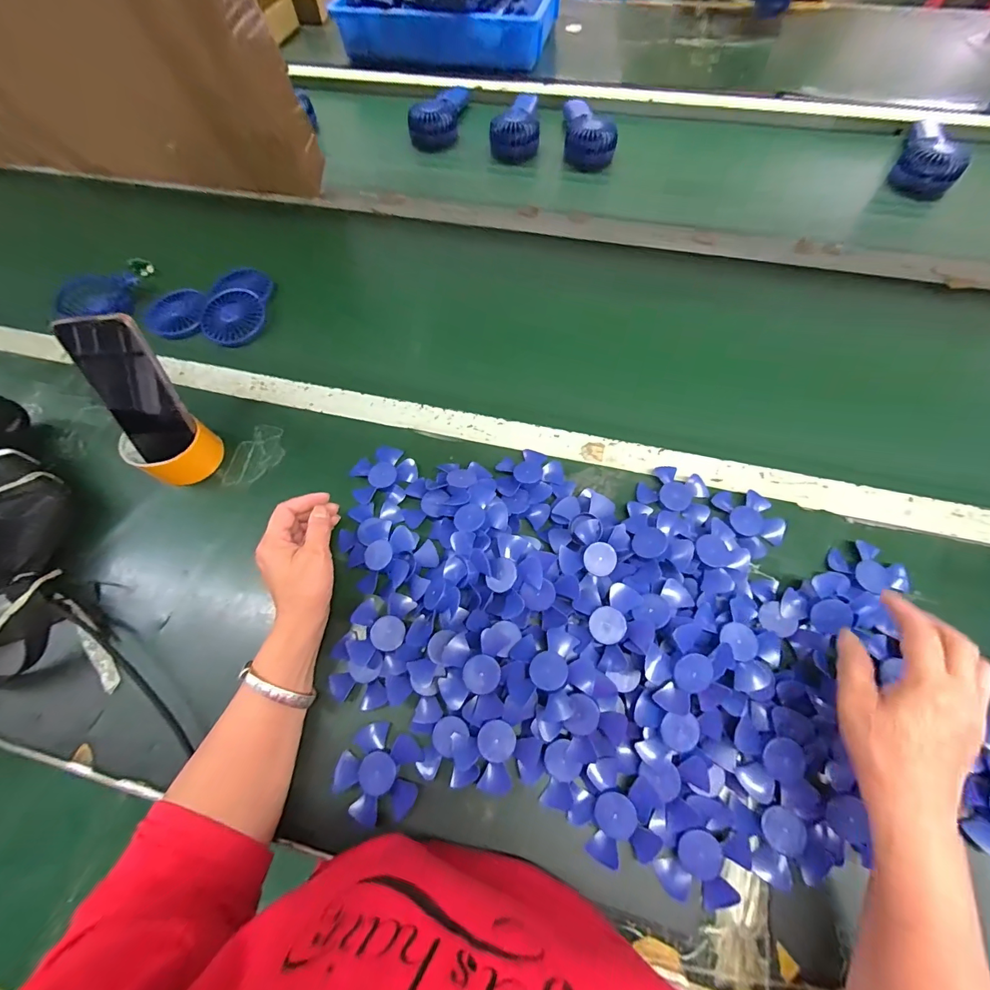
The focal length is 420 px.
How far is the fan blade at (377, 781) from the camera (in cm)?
36.4
